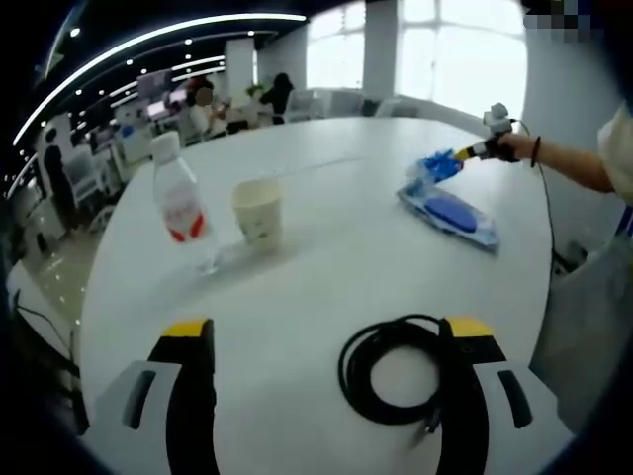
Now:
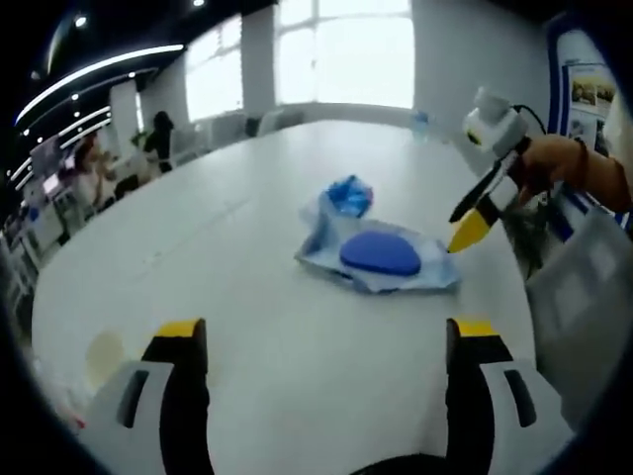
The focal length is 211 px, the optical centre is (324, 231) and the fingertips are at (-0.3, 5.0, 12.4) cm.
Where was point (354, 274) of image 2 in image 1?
[430, 215]
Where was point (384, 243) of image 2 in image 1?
[455, 209]
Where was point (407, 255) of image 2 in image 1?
[469, 220]
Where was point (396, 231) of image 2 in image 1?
[467, 206]
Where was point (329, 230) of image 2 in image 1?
[421, 188]
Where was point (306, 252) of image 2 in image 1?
[404, 192]
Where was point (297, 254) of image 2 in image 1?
[397, 191]
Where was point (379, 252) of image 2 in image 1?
[450, 212]
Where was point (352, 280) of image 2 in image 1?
[428, 217]
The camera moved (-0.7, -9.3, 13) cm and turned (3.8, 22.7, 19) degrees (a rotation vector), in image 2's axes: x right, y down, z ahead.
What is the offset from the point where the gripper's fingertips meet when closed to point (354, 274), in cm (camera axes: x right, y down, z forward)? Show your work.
Same point in image 1: (430, 215)
Lens distortion: too large to triangulate
Estimated depth ≈ 25.1 cm
Right of the camera = (x - centre x) × depth / focal length = (354 - 324) × 25.1 / 211 = 3.6 cm
Down from the camera = (y - centre y) × depth / focal length = (274 - 231) × 25.1 / 211 = 5.1 cm
From the fingertips = (right, down, depth) - fingertips = (3.6, 5.1, 25.1) - (-0.3, 5.0, 12.4) = (3.9, 0.1, 12.7) cm
Is that point where the fingertips would close? no
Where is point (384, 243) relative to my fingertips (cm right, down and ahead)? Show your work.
Same point in image 1: (455, 209)
Lens distortion: too large to triangulate
Estimated depth ≈ 28.7 cm
Right of the camera ≈ 8.3 cm
Down from the camera ≈ 1.7 cm
From the fingertips = (right, down, depth) - fingertips = (8.3, 1.7, 28.7) - (-0.3, 5.0, 12.4) = (8.6, -3.3, 16.3) cm
Is that point where the fingertips would close? no
